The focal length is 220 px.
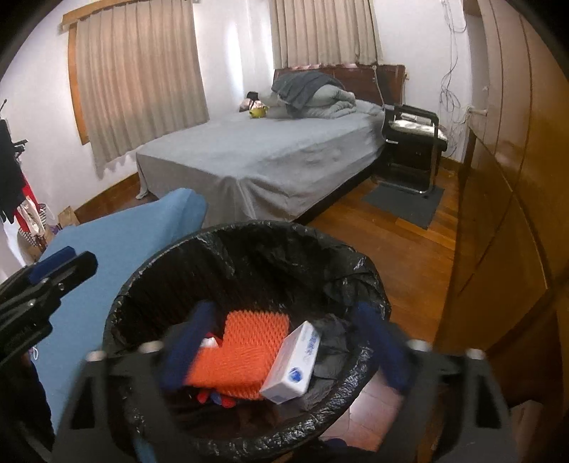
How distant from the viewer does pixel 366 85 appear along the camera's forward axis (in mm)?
1803

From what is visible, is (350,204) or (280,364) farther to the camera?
(350,204)

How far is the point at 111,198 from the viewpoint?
1930 mm

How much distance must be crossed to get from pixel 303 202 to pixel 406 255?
57.9 centimetres

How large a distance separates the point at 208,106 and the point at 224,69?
2.089 ft

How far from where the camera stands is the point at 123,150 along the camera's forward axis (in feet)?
5.938

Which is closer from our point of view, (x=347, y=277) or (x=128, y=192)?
(x=347, y=277)

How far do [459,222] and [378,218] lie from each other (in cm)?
60.4

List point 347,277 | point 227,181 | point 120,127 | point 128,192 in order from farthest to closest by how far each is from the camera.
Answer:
point 128,192
point 120,127
point 227,181
point 347,277

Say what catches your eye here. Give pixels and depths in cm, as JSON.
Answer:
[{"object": "black bag", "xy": [249, 232], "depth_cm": 34.6}]

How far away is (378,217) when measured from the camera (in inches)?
47.85

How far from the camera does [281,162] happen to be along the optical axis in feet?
2.829

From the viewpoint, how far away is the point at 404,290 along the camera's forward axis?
0.819m

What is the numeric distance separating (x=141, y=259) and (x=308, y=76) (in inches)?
66.54

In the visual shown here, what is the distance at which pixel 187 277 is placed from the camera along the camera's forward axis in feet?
1.071

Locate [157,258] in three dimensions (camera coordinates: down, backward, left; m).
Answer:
(0.025, -0.299, 0.199)

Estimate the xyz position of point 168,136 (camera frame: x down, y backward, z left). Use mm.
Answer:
(-1039, -1740, 1141)

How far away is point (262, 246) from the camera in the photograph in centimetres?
35.1
